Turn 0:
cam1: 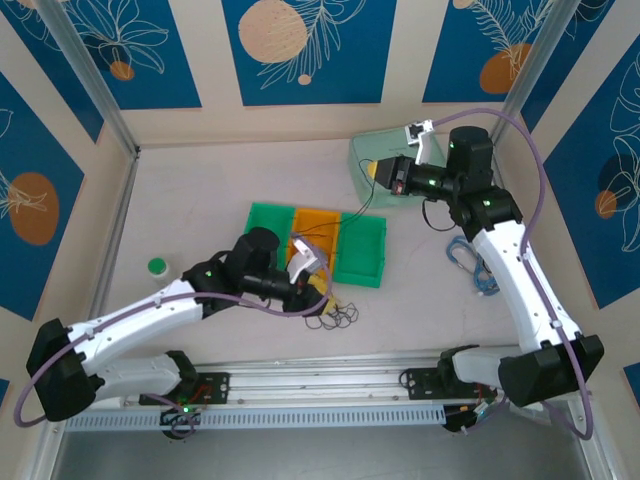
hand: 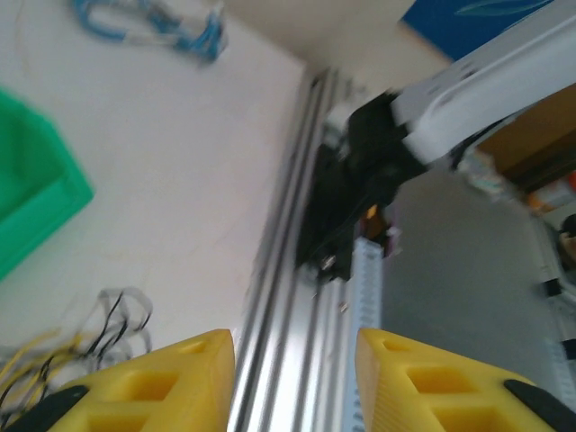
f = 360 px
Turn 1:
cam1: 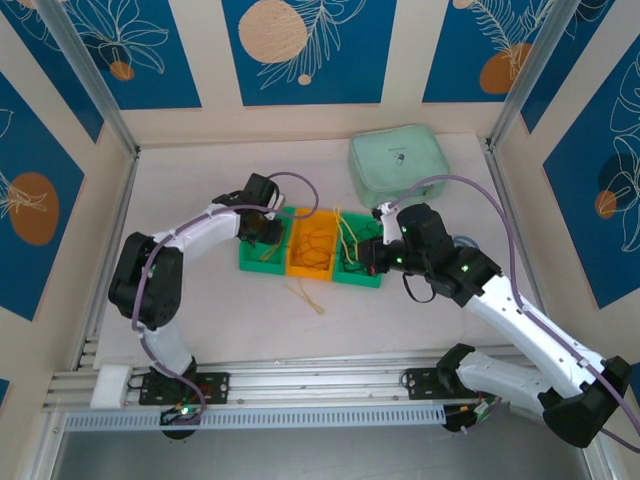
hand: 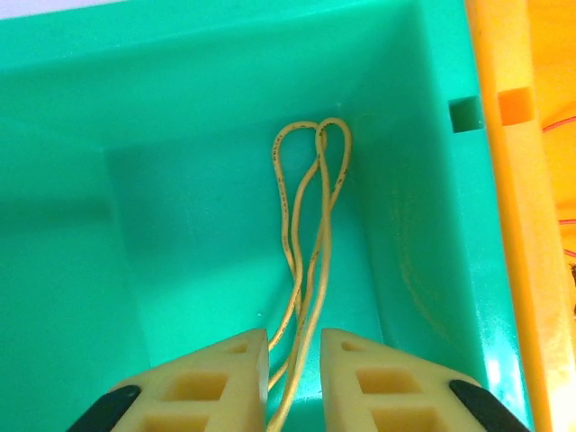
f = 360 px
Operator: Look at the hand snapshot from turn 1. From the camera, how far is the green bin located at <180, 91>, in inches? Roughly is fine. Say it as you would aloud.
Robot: Four inches.
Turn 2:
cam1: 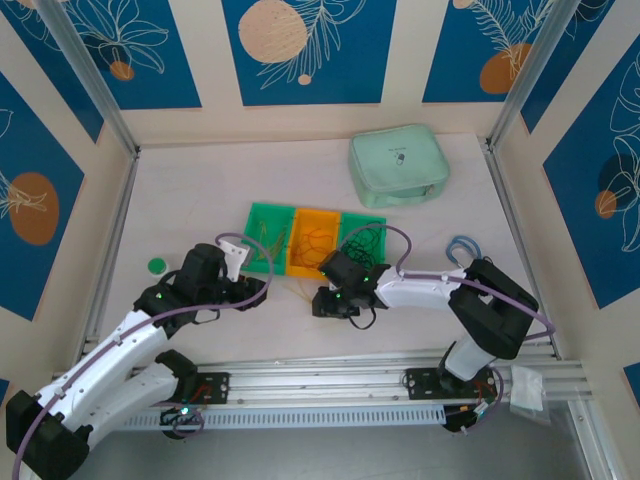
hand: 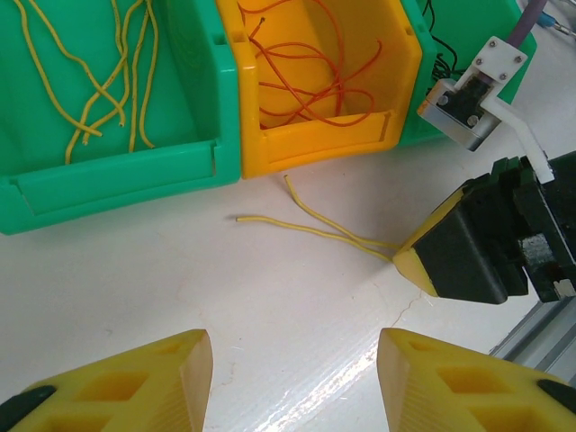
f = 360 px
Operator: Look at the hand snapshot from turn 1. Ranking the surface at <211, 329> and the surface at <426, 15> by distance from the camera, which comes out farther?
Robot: The surface at <211, 329>.
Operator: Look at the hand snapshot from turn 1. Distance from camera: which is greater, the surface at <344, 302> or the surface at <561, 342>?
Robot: The surface at <344, 302>.
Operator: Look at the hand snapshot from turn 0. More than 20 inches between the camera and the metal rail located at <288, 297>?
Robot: Nope.
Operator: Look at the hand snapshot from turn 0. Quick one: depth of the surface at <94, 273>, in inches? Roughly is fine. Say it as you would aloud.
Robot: Eleven inches.
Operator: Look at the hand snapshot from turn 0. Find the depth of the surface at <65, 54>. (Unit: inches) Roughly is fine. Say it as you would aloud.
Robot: Fourteen inches.
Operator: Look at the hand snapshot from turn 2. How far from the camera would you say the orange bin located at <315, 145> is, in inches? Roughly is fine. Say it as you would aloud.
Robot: Nine inches.
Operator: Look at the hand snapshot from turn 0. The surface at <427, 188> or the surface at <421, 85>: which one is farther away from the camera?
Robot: The surface at <427, 188>.
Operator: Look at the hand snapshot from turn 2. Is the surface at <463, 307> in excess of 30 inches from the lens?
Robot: Nope.
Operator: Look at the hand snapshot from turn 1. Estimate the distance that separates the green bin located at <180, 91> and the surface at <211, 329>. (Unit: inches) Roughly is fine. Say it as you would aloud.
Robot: Four inches.
